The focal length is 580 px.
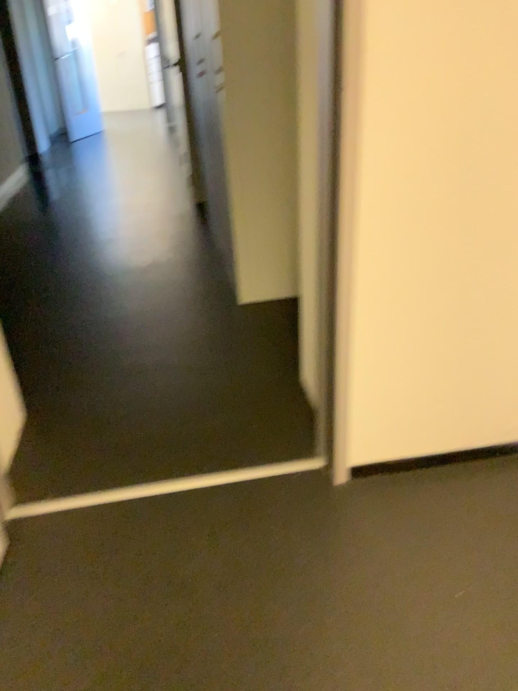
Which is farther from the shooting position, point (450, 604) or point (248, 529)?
point (248, 529)

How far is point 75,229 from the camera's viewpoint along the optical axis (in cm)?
414

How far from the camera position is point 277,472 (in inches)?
67.2

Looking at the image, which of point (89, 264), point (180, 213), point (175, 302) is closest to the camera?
point (175, 302)

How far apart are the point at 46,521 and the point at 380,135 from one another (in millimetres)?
1300

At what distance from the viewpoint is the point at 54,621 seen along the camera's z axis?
51.4 inches

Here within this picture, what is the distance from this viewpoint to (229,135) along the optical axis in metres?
2.42

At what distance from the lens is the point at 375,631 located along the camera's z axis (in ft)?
4.06

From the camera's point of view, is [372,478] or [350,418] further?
[372,478]

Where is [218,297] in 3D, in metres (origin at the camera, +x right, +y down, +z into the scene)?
(-0.20, -0.21, 2.90)

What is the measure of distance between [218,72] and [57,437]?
5.10 feet

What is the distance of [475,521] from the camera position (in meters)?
1.50

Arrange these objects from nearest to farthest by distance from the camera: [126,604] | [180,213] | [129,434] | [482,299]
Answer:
[126,604], [482,299], [129,434], [180,213]

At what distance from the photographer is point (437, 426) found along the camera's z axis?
163cm

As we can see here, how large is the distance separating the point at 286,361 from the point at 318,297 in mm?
826

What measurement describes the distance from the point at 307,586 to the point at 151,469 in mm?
613

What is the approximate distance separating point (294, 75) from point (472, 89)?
3.90 ft

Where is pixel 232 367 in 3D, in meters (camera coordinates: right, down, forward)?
(-0.10, 0.11, 2.28)

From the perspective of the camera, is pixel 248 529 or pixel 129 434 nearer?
pixel 248 529

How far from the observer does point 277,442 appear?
1.82 m

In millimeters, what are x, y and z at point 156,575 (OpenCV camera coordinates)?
(-246, 574, 1397)

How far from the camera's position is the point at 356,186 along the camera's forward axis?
4.16 ft

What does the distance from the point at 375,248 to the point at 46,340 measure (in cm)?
176
